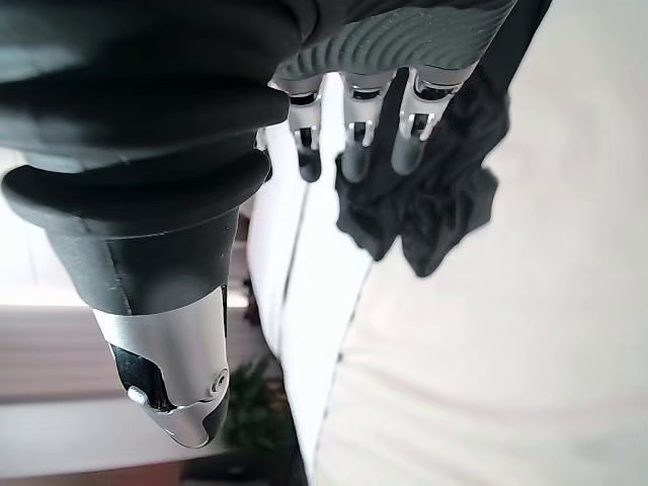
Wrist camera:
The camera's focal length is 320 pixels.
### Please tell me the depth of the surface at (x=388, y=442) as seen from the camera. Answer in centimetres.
about 46.1 centimetres

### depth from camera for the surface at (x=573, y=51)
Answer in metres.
about 0.292 metres

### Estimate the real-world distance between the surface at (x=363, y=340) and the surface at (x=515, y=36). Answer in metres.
about 0.432 metres

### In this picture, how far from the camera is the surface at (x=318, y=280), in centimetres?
about 71.0 centimetres

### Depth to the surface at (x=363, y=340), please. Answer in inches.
about 21.0 inches

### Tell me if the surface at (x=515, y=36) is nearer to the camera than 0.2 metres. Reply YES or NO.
NO

